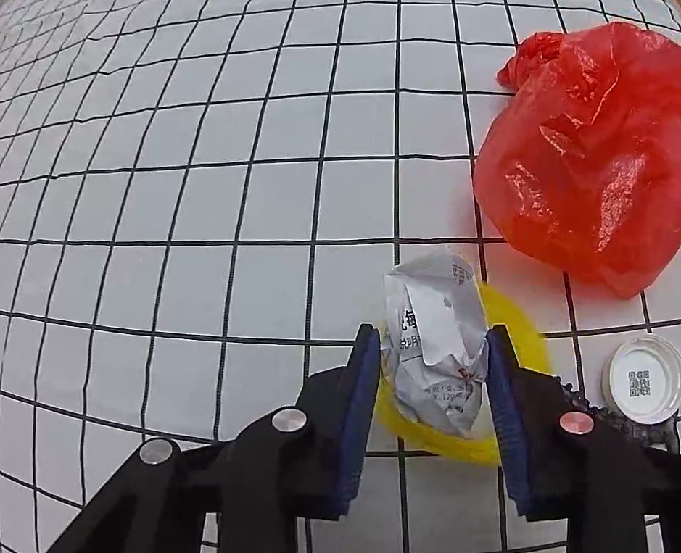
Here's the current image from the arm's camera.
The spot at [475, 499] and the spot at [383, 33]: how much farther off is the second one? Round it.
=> 10 centimeters
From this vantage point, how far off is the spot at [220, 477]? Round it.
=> 7 centimeters
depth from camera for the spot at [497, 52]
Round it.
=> 24 centimeters
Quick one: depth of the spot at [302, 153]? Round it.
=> 23 centimeters
